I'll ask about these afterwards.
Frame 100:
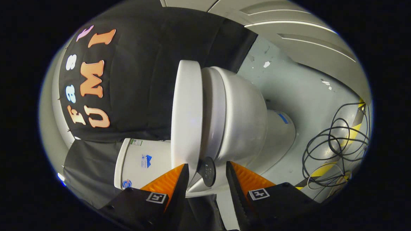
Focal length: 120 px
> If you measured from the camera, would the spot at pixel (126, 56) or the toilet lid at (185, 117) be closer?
The toilet lid at (185, 117)
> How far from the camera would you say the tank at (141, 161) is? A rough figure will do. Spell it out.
Forty-five centimetres
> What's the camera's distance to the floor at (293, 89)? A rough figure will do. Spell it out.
Thirty-nine centimetres
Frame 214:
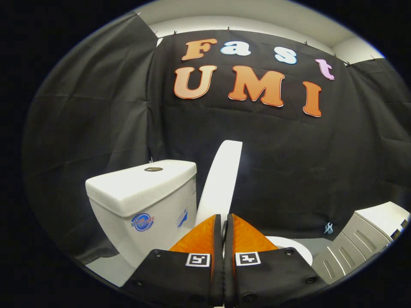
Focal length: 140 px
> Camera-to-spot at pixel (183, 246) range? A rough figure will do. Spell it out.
Eight centimetres
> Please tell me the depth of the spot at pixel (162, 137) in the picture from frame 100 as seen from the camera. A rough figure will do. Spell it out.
One hundred thirty-three centimetres
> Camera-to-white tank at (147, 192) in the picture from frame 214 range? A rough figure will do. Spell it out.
Twenty-three centimetres
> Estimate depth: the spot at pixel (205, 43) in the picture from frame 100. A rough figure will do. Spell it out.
Seventy centimetres
